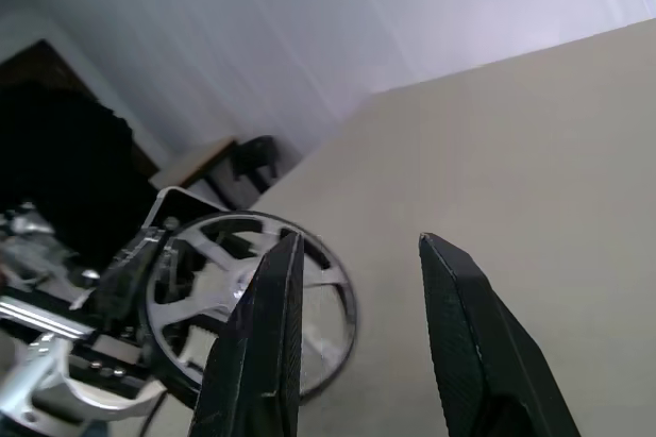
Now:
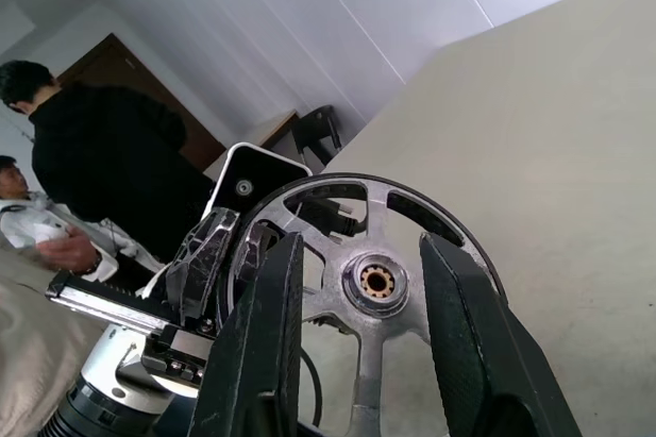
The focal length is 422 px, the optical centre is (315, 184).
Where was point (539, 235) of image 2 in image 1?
hidden
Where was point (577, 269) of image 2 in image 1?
hidden
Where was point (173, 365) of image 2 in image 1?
moved
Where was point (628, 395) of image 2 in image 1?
hidden
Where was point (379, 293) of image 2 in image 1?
hidden
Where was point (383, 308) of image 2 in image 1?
hidden
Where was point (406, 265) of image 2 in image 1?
hidden
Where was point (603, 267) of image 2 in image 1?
hidden
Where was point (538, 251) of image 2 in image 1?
hidden
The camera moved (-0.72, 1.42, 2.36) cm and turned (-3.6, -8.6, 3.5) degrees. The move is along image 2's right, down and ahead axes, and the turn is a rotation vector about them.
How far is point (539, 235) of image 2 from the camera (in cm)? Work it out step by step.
Same point in image 1: hidden, so can't triangulate
Depth by eye: about 31.3 cm
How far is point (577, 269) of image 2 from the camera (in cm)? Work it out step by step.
Same point in image 1: hidden, so can't triangulate
Depth by eye: about 26.9 cm
